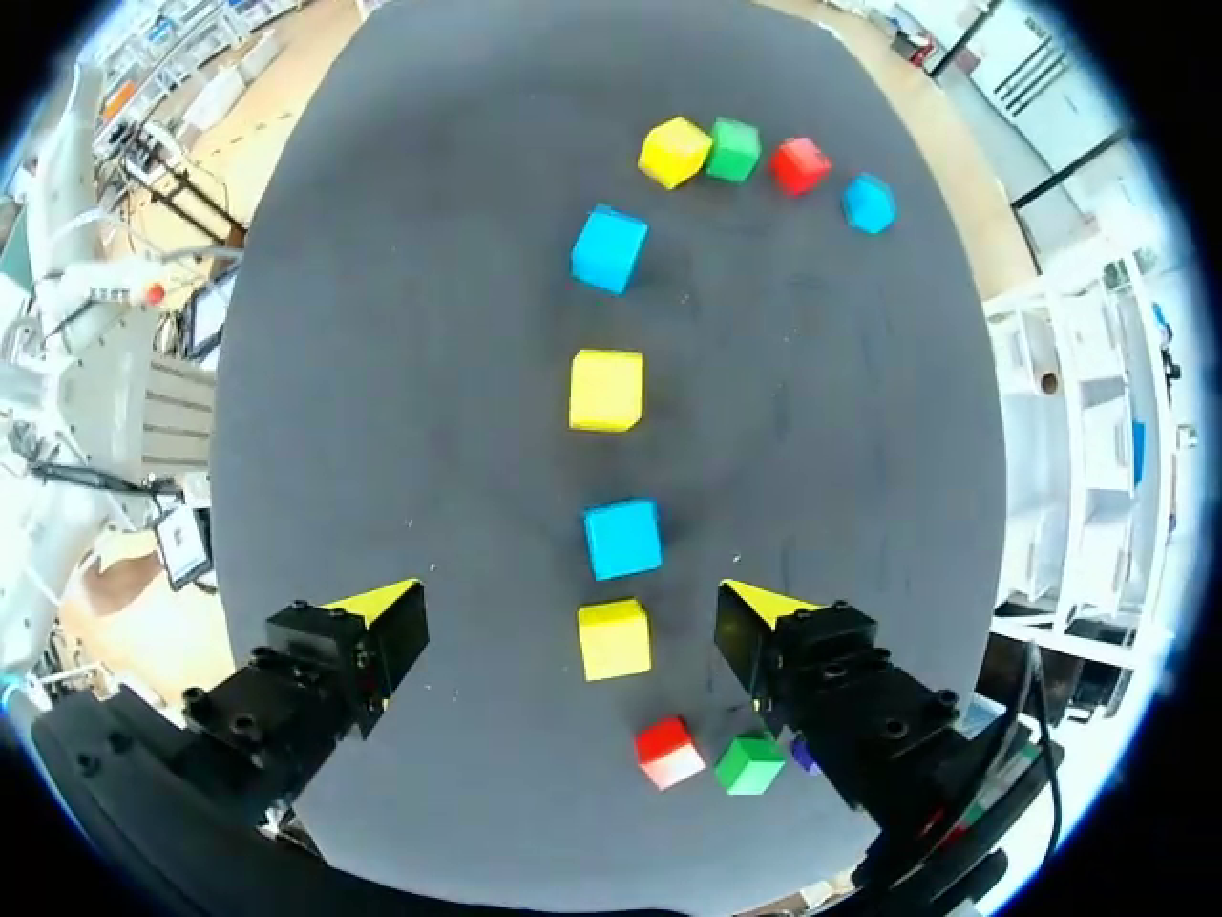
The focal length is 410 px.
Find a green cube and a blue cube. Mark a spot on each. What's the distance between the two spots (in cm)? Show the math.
Green cube: at (753, 763), depth ≈ 16.9 cm
Blue cube: at (621, 530), depth ≈ 17.5 cm
Offset in the image plane ≈ 17.4 cm
Depth offset = 17.5 - 16.9 = 0.6 cm
Straight-line distance = √(offset in the image plane² + depth offset²) = √(17.4² + 0.6²) = 17.4 cm
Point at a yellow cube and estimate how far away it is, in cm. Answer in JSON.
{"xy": [676, 148], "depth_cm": 19.1}
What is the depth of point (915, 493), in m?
0.212
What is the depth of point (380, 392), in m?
0.205
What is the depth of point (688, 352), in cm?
21.2
